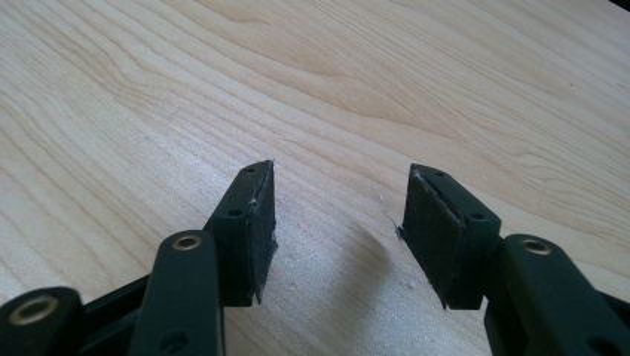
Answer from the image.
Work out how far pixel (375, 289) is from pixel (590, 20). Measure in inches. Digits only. 13.6
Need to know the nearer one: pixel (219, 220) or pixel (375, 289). pixel (219, 220)
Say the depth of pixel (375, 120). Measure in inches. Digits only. 5.9
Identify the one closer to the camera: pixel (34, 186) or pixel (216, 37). pixel (34, 186)
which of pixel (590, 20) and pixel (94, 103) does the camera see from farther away pixel (590, 20)
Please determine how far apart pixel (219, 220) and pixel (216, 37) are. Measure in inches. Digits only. 4.5
